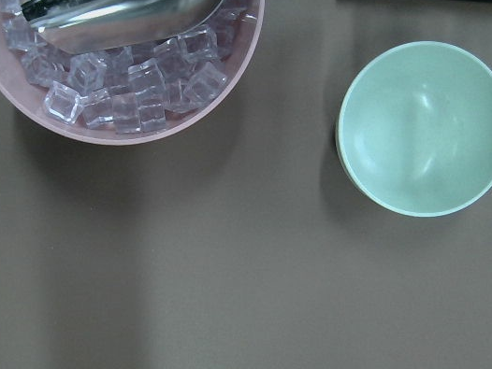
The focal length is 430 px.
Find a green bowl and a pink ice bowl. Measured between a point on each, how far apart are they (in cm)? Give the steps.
Green bowl: at (414, 129), depth ≈ 38.5 cm
Pink ice bowl: at (116, 129), depth ≈ 34.0 cm
Gap in the image plane ≈ 25.8 cm
Depth gap = 38.5 − 34.0 = 4.5 cm
Straight-line distance = √(gap in the image plane² + depth gap²) = √(25.8² + 4.5²) = 26.2 cm
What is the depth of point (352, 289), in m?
0.40
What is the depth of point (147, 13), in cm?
29.3
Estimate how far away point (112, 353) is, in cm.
39.6
